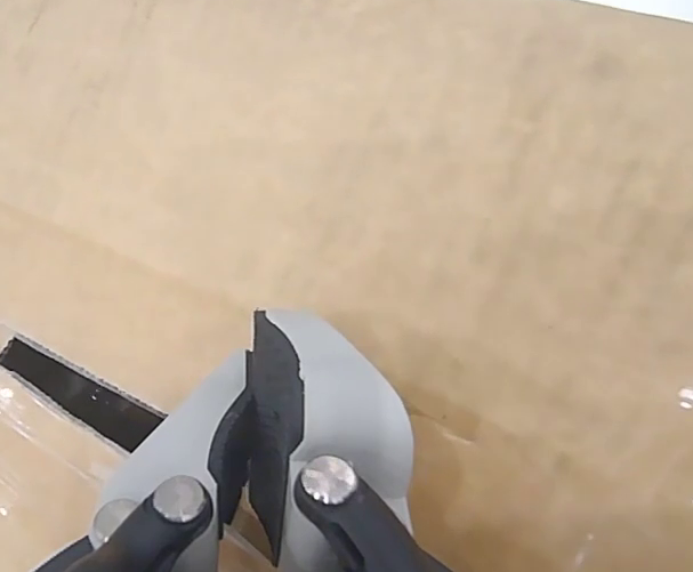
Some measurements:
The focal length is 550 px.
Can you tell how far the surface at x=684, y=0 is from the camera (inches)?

~11.4 in

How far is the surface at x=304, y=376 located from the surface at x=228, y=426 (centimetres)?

~1.7 cm

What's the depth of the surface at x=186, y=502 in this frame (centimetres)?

~7.7 cm

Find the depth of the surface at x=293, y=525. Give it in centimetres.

~8.1 cm

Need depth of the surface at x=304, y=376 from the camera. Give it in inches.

~3.9 in

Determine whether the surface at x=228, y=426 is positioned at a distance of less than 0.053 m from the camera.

No

